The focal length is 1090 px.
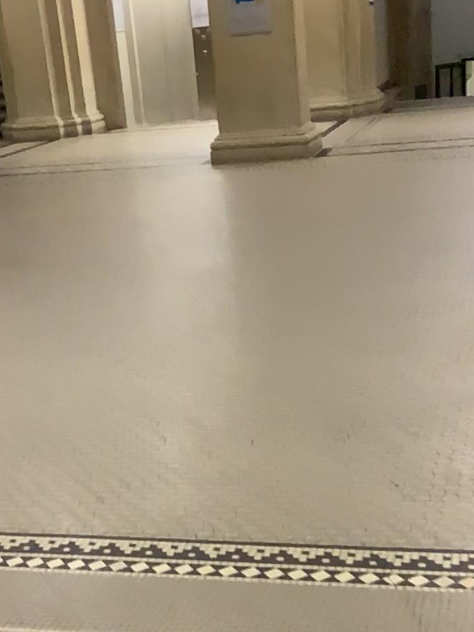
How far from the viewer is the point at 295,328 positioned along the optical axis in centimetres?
498

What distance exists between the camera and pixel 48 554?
3027mm

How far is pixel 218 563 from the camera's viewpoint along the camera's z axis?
288 cm

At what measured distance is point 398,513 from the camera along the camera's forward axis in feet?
10.1

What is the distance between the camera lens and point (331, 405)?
157 inches

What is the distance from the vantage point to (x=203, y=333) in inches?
197

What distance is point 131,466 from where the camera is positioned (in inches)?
141

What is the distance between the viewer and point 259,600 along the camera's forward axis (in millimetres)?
2685
